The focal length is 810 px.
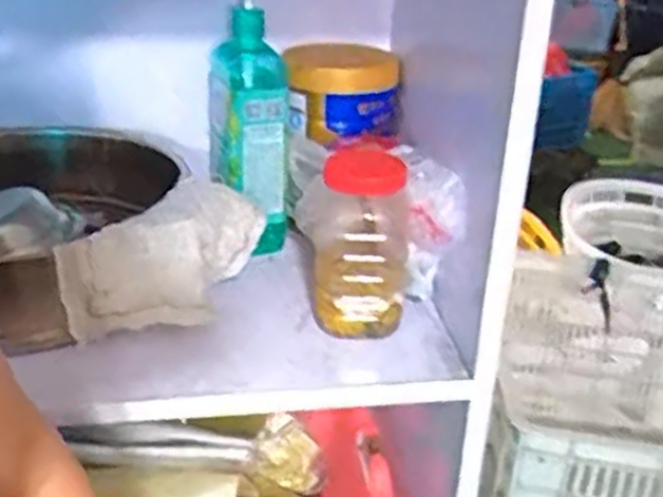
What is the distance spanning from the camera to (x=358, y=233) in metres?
0.69

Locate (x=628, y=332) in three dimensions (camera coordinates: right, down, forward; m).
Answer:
(0.541, 0.154, 1.464)

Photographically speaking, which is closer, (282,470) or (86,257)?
(86,257)

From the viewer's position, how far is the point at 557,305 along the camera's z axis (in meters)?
1.44

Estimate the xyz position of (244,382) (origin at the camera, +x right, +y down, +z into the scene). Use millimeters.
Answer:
(-72, 111, 668)

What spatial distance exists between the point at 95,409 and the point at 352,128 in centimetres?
41.7

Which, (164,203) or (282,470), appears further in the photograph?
(282,470)

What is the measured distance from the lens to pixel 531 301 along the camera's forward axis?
149.4 cm

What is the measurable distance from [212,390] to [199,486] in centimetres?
23.9

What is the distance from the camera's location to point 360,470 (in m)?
1.03

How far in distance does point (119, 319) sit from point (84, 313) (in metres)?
0.03

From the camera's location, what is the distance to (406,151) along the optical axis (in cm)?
74.7

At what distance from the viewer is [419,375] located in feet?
2.26

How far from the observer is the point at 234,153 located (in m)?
0.82

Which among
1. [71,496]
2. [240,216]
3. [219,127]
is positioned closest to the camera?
[71,496]

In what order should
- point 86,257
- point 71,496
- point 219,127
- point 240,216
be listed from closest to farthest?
point 71,496 < point 86,257 < point 240,216 < point 219,127

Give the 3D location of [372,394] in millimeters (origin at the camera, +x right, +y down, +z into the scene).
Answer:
(34, 122, 677)

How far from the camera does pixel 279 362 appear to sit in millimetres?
702

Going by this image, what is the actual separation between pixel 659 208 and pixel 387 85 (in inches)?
81.23

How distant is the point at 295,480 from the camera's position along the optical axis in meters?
1.09

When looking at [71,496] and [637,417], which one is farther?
[637,417]

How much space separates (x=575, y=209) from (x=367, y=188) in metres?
2.06

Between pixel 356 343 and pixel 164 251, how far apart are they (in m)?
0.19
